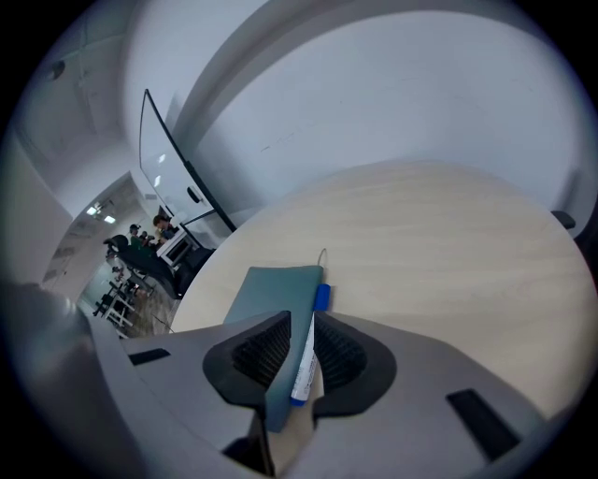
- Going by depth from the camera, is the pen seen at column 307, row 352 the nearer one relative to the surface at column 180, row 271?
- Yep
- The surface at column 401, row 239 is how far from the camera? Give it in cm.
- 21.2 centimetres
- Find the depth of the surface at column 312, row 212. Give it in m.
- 0.426 metres
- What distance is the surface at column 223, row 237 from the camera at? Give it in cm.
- 216.9 centimetres
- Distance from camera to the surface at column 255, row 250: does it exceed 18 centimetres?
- Yep
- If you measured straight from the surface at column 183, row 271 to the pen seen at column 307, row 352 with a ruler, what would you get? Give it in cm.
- 170.2 centimetres
